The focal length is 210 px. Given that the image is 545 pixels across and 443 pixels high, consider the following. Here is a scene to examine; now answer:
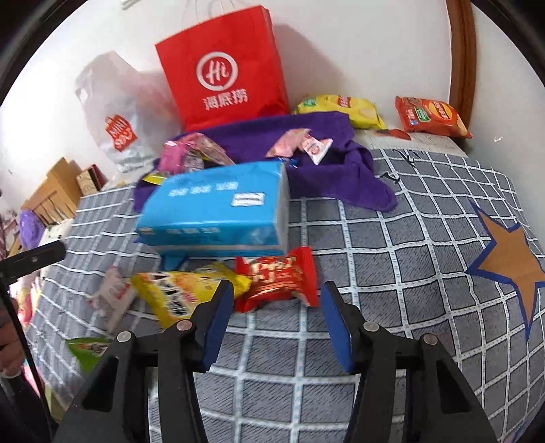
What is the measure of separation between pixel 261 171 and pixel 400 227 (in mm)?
152

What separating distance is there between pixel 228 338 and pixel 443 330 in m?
0.18

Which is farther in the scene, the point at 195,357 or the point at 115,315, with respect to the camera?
the point at 115,315

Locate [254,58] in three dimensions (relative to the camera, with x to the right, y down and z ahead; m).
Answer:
(-0.039, -0.309, 0.279)

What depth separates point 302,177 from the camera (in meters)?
0.23

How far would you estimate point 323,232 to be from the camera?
208mm

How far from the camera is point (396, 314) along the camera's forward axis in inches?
5.54

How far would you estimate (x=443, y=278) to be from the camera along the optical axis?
5.64 inches

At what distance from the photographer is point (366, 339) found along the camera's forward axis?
0.219 feet

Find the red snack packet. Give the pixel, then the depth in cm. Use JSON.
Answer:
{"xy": [278, 279], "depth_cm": 15.7}

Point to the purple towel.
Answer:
[341, 164]

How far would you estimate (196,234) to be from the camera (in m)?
0.18

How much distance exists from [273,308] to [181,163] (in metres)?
0.23

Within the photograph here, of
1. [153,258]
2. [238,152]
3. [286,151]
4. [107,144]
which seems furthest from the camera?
[107,144]

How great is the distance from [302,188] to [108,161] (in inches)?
31.51

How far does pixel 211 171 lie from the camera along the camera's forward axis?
0.693ft

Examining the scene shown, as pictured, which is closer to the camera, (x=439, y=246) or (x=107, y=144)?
(x=439, y=246)

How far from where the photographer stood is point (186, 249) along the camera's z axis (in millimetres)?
203

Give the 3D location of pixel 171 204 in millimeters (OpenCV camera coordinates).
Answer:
(-105, -27, 190)
